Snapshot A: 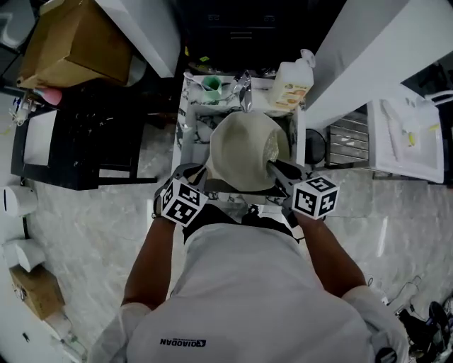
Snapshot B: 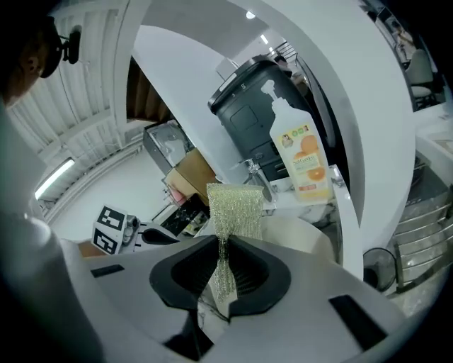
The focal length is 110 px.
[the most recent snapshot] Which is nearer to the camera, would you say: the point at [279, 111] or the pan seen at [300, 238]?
the point at [279, 111]
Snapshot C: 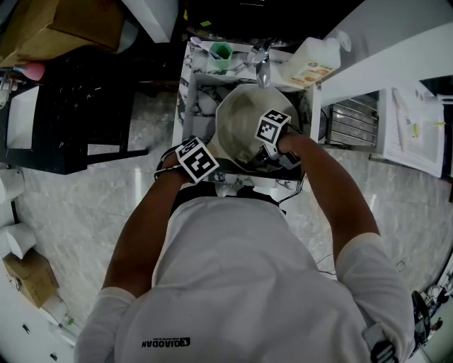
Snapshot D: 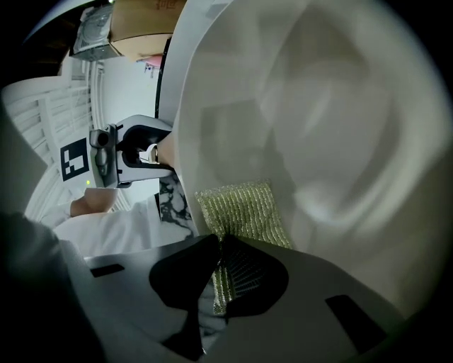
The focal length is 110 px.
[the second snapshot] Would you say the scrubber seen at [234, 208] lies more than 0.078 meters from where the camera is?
yes
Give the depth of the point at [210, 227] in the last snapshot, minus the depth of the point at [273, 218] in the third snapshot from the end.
-0.223 meters
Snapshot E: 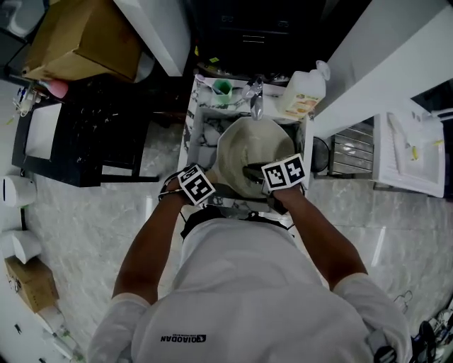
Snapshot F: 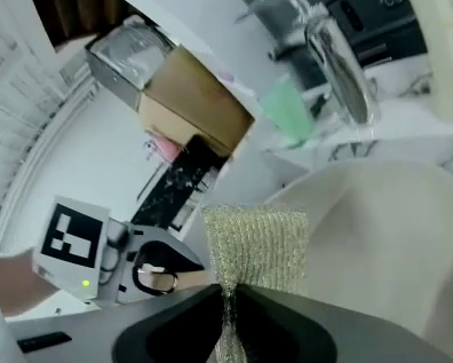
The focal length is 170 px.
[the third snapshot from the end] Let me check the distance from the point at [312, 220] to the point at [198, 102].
about 0.190 meters
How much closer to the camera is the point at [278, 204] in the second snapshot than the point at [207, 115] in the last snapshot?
0.395 meters
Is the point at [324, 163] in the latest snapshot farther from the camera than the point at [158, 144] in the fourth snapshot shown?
yes
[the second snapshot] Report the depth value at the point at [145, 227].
about 0.222 meters
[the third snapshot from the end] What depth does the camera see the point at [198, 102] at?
about 0.110 meters
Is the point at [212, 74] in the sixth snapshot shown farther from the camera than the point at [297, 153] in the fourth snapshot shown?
yes
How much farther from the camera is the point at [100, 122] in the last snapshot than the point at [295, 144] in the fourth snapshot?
2.425 meters
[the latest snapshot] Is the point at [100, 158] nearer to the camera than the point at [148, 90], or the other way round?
the point at [148, 90]
